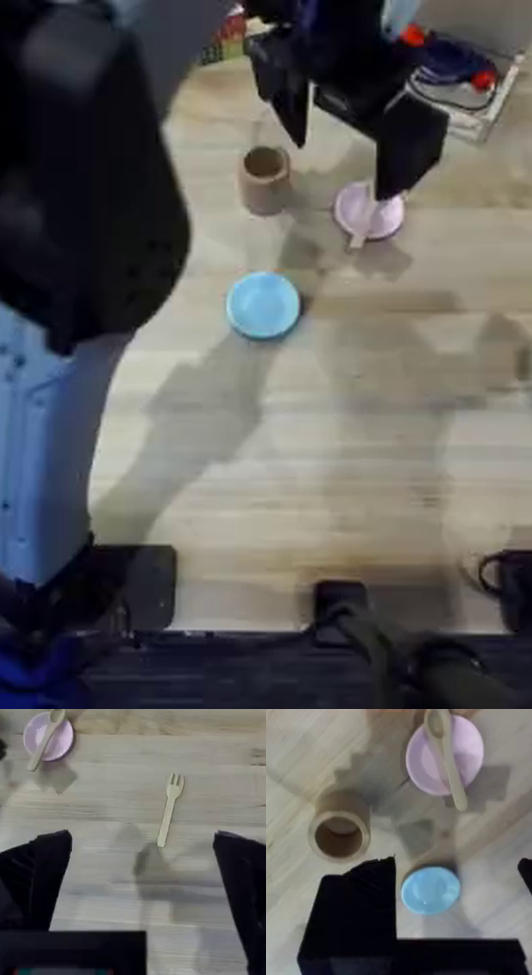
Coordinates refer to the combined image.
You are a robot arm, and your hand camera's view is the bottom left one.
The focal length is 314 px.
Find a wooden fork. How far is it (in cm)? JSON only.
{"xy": [169, 808], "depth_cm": 46.2}
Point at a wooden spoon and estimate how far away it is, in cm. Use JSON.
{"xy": [45, 738], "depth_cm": 49.1}
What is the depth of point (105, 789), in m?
0.478
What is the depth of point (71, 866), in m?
0.467
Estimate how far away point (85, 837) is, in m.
0.471
